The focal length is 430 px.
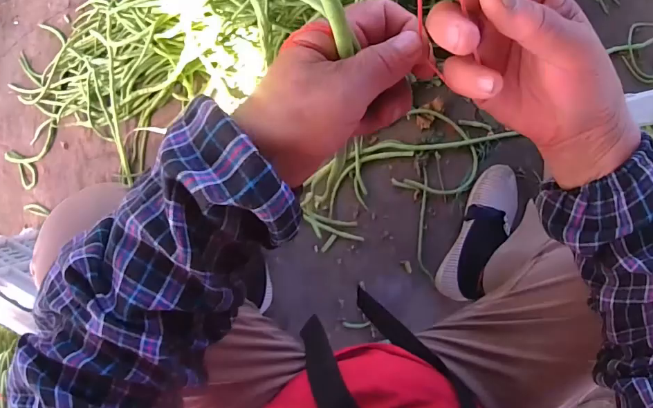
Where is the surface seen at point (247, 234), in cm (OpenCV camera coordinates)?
(-3.9, 1.5, 20.6)

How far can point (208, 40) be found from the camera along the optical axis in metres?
0.591

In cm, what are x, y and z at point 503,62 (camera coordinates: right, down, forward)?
(9.2, -7.1, 19.8)

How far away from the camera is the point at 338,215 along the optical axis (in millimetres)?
696

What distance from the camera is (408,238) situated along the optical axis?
700 mm

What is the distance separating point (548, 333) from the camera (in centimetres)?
34.1

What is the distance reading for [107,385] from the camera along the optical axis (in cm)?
20.1

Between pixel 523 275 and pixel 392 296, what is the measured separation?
360 mm

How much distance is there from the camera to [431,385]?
14.18 inches

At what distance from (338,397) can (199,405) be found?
0.122m

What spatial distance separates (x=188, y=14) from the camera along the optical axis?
56.9cm

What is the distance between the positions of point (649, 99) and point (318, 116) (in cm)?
45.6

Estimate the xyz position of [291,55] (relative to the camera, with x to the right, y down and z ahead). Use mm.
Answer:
(-16, -68, 188)

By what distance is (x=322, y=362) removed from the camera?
40.2cm

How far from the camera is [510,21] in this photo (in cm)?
15.4
